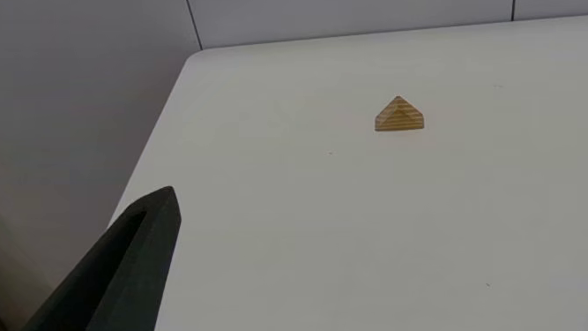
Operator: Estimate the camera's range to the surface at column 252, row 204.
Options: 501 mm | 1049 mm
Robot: 501 mm
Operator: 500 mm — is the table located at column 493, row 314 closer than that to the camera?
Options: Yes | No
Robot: Yes
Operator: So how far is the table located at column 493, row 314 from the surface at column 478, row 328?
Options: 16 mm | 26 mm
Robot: 16 mm
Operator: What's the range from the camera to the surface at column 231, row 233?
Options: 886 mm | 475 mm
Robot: 475 mm
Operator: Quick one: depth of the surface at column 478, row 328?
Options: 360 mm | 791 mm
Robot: 360 mm
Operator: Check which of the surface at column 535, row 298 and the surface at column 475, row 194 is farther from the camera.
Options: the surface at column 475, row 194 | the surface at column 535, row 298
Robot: the surface at column 475, row 194
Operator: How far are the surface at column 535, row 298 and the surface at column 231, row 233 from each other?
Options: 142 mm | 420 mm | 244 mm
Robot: 244 mm
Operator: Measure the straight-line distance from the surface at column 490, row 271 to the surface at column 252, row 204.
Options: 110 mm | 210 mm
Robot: 210 mm
